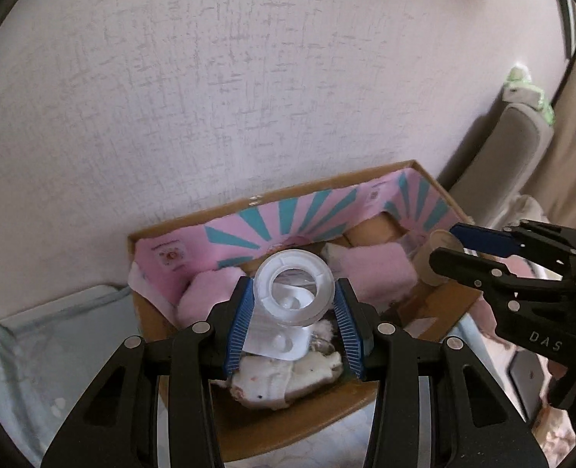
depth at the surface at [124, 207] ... 13.5 cm
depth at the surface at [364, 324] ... 7.8 cm
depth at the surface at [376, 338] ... 7.1 cm
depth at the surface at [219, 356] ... 6.7 cm
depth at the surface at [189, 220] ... 16.1 cm
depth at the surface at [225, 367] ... 6.5 cm
